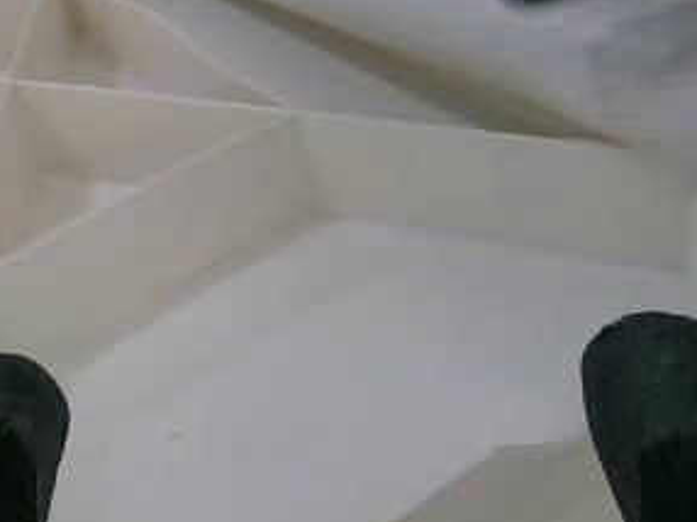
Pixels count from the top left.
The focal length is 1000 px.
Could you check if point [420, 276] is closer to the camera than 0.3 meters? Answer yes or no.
yes
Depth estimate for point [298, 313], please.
0.227 meters
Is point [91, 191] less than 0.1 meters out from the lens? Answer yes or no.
no
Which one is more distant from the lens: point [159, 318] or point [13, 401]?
point [159, 318]
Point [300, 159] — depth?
0.239 meters
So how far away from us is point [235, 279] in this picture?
0.230 meters
